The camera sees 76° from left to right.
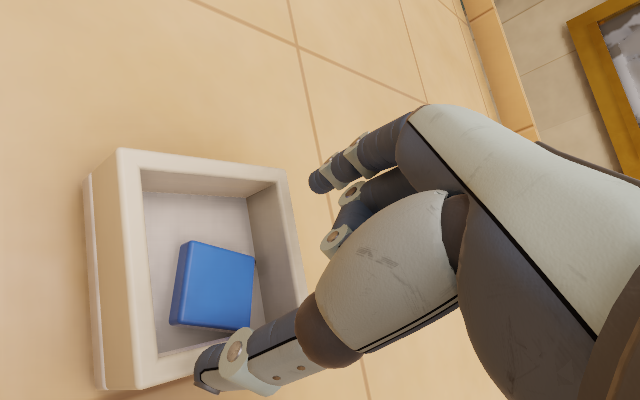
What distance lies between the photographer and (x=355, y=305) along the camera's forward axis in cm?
8.5

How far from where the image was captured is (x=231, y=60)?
0.248 meters

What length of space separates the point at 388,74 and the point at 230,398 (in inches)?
12.59

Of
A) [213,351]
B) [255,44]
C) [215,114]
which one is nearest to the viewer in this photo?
[213,351]

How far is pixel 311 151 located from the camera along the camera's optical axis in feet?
0.910

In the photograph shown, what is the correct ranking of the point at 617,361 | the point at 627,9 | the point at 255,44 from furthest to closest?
1. the point at 627,9
2. the point at 255,44
3. the point at 617,361

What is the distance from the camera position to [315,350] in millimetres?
93

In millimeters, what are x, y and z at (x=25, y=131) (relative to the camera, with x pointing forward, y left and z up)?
(155, 111, 26)

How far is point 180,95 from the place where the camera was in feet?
0.697

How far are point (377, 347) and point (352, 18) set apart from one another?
35.2cm

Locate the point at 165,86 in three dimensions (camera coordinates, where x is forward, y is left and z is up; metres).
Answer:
(0.207, 0.078, 0.057)

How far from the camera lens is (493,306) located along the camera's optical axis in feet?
0.216

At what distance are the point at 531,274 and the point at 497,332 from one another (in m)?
0.012

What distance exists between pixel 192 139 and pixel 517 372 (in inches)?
7.25

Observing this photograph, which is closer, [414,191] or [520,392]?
[520,392]

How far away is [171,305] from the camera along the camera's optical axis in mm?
163

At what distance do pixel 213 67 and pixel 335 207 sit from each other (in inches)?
4.55

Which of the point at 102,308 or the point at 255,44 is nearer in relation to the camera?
the point at 102,308

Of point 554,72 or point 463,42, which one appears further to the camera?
point 554,72

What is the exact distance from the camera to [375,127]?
35.0 cm

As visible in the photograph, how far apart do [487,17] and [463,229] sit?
0.682 meters

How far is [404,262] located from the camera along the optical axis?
0.079 metres

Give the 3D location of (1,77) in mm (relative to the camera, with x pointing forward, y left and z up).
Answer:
(155, 120, 46)
